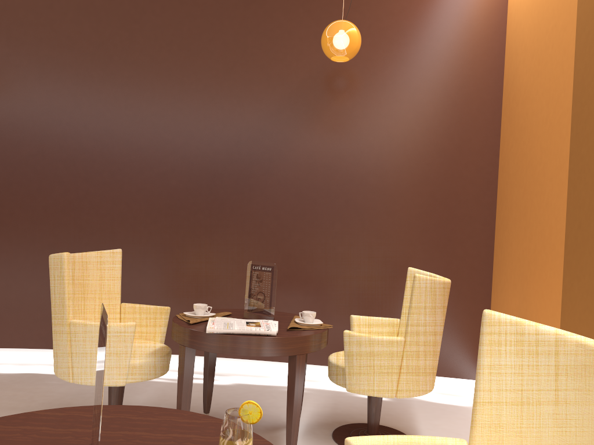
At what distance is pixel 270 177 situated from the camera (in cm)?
437

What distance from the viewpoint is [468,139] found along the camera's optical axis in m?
4.22

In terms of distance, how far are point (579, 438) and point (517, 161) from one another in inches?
111

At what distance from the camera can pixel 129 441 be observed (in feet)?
3.91

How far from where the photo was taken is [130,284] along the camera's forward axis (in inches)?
171

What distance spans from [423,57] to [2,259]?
3.84m

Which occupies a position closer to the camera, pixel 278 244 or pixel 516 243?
pixel 516 243

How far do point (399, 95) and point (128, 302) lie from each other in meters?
2.87

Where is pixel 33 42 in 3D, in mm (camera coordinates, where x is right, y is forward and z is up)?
(-2180, 4262, 1497)

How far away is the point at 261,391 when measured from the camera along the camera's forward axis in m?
3.81

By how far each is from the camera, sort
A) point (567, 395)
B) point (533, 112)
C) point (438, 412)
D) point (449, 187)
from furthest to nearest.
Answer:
point (449, 187)
point (438, 412)
point (533, 112)
point (567, 395)

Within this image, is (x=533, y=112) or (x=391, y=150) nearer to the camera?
(x=533, y=112)

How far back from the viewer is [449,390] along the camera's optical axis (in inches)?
164

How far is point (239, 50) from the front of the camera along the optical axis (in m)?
4.41

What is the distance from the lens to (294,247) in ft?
14.3

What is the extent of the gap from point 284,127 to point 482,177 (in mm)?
1691

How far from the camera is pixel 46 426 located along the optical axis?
49.2 inches

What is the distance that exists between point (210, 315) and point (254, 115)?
6.88ft

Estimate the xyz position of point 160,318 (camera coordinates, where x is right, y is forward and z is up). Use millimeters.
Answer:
(-850, 3201, -597)

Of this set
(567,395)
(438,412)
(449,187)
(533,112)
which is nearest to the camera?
(567,395)

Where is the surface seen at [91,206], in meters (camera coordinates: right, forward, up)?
(-1.72, 4.32, 0.13)

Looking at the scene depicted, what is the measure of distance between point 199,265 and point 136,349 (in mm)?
1454

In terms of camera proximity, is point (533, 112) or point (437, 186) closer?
point (533, 112)
